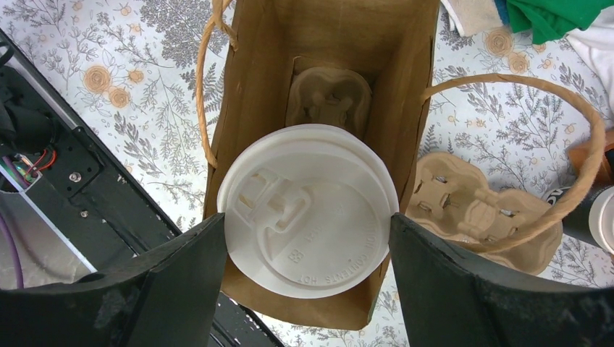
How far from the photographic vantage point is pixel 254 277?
0.497 ft

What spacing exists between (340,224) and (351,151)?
34 millimetres

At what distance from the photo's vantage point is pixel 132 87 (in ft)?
1.463

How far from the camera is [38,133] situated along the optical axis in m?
0.403

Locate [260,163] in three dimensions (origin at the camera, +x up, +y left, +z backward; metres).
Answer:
(0.006, 0.021, -0.132)

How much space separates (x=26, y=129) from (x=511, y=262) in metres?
0.648

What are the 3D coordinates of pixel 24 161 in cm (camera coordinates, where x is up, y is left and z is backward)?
(2.3, 41.3, -44.8)

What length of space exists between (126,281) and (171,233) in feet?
1.380

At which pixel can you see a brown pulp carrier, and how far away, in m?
(329, 97), 0.407 m

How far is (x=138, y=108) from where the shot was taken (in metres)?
0.447

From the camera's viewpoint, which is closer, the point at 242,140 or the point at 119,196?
the point at 242,140

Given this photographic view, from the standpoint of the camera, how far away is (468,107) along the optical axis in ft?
1.460

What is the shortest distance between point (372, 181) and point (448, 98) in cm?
37.1

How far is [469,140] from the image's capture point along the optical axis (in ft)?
1.466

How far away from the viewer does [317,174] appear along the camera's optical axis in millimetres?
136

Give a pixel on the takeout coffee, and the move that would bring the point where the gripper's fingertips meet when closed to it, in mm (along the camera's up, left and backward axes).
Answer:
(311, 210), offset (3, -2, 7)

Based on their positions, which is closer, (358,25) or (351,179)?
(351,179)

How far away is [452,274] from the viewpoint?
79 millimetres

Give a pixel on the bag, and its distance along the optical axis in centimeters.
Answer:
(340,43), 32.2 centimeters
